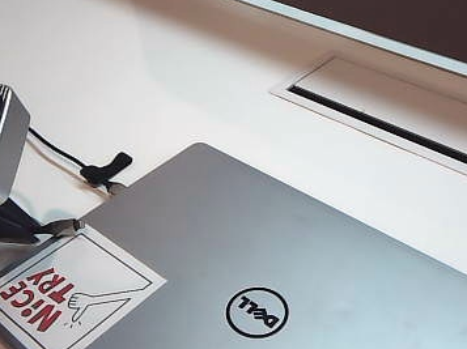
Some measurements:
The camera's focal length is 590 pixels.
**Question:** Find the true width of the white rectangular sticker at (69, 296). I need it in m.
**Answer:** 0.091 m

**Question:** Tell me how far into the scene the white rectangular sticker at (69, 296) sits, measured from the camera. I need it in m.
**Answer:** 0.395 m

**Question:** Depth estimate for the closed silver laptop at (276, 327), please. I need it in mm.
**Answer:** 374 mm

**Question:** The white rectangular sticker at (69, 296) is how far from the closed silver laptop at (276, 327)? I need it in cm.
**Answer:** 13.9 cm

